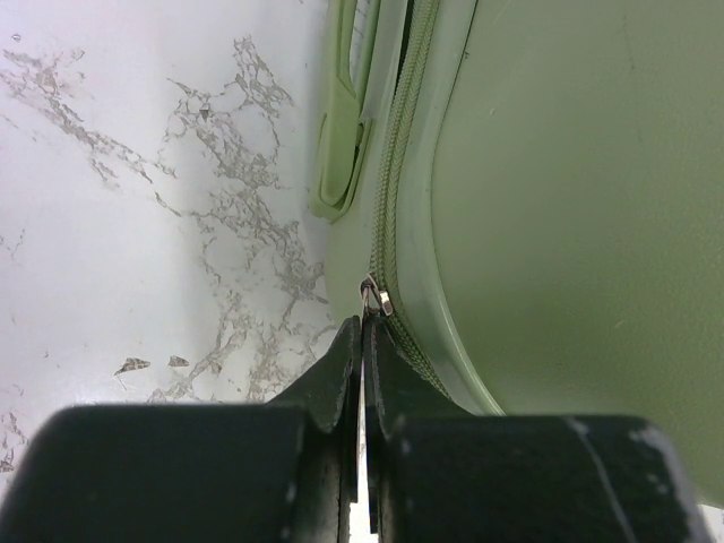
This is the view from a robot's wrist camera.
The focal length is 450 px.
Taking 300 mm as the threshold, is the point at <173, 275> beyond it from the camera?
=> No.
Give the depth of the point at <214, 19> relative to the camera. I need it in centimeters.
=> 25.5 cm.
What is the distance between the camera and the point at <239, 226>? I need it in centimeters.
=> 24.1 cm.
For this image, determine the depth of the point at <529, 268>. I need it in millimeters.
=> 104 mm.
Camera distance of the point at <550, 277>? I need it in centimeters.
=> 10.1 cm.
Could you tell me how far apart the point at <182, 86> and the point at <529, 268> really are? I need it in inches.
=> 8.7 in.
